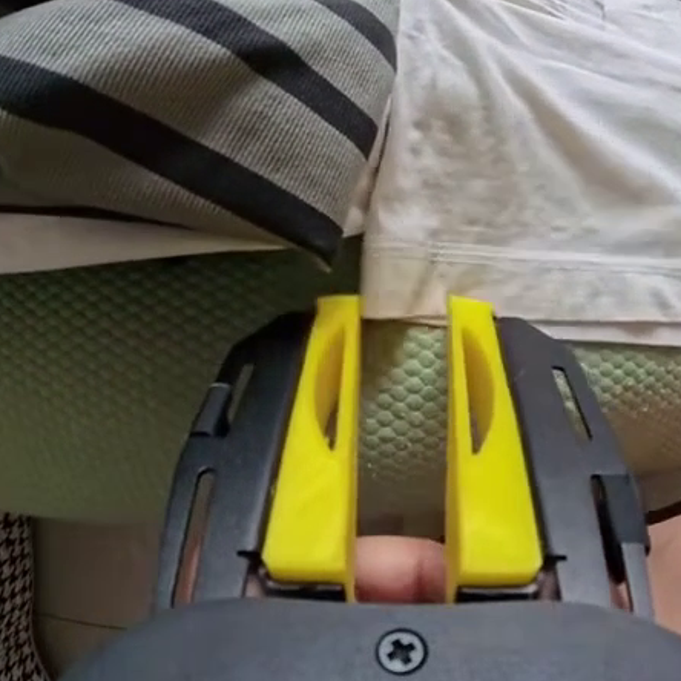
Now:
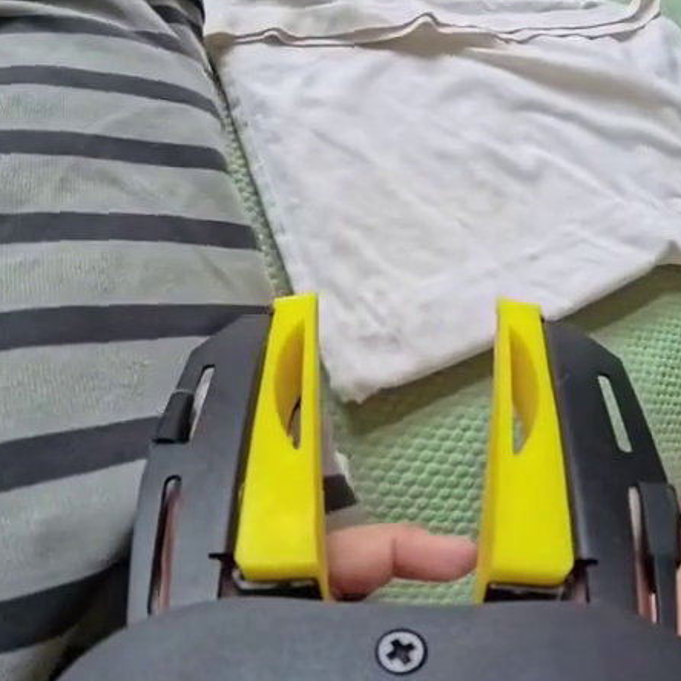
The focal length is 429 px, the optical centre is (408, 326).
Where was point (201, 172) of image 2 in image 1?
out of view
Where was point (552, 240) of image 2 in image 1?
[653, 76]
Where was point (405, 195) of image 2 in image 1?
out of view
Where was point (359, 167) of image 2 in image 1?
out of view
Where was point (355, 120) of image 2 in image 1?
out of view
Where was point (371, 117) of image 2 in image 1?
out of view
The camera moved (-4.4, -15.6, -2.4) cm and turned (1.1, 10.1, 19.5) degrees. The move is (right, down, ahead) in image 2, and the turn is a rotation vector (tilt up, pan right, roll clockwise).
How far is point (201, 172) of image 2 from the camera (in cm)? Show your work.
In image 1: out of view, so can't triangulate
Estimated depth ≈ 17.4 cm
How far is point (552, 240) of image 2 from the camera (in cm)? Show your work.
In image 1: (653, 76)
Lens distortion: too large to triangulate
Estimated depth ≈ 30.4 cm
